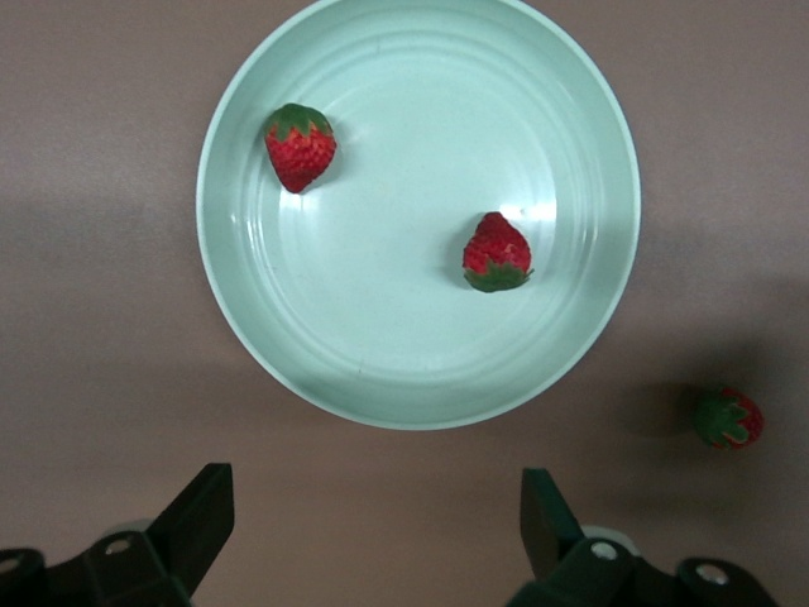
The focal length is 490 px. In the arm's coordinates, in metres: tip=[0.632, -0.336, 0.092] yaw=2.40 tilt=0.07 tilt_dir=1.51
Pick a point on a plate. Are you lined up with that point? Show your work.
Plate: at (468, 108)
Spot straight below the gripper: (380, 418)
Error right in the picture ≈ 0.044 m
Error up in the picture ≈ 0.145 m
Picture right, in the arm's axes = (cos(yaw), sin(yaw)) = (cos(2.40), sin(2.40)) = (-0.737, 0.675)
Picture up, in the arm's axes = (-sin(yaw), cos(yaw)) = (-0.675, -0.737)
Move = error right · picture right + error up · picture up = 0.044 · (-0.737, 0.675) + 0.145 · (-0.675, -0.737) = (-0.130, -0.077) m
New position = tip + move = (0.632, -0.336) + (-0.130, -0.077) = (0.502, -0.413) m
Length of the move = √((-0.130)² + (-0.077)²) = 0.151 m
Lined up (within 0.02 m)? 0.151 ≥ 0.02, so no
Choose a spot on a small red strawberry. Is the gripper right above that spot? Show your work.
Small red strawberry: at (298, 135)
Spot straight below the gripper: (380, 418)
Error right in the picture ≈ -0.032 m
Error up in the picture ≈ 0.128 m
Picture right, in the arm's axes = (cos(yaw), sin(yaw)) = (cos(2.40), sin(2.40)) = (-0.737, 0.675)
Picture up, in the arm's axes = (-sin(yaw), cos(yaw)) = (-0.675, -0.737)
Move = error right · picture right + error up · picture up = -0.032 · (-0.737, 0.675) + 0.128 · (-0.675, -0.737) = (-0.063, -0.116) m
New position = tip + move = (0.632, -0.336) + (-0.063, -0.116) = (0.569, -0.452) m
Length of the move = √((-0.063)² + (-0.116)²) = 0.132 m
Lined up (within 0.02 m)? 0.132 ≥ 0.02, so no
